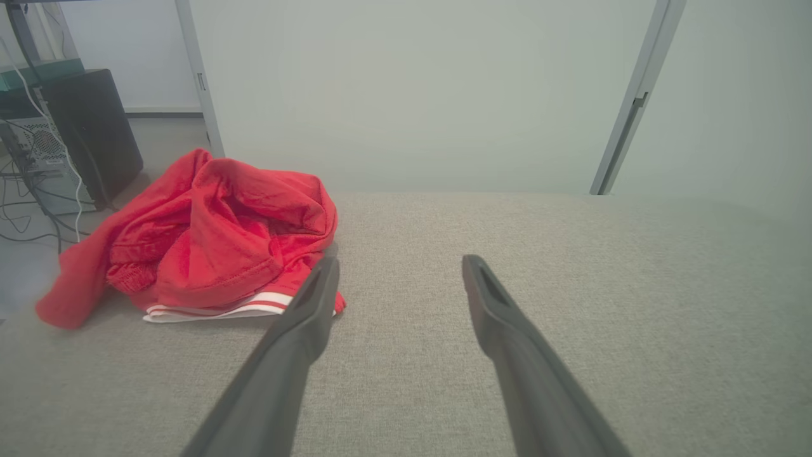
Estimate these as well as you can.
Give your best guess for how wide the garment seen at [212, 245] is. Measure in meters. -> roughly 0.14 m
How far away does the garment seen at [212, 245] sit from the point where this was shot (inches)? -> About 9 in from the camera.
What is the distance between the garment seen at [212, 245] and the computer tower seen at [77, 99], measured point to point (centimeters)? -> The distance is about 151 cm.
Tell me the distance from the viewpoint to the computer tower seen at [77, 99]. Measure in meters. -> Approximately 1.11 m.
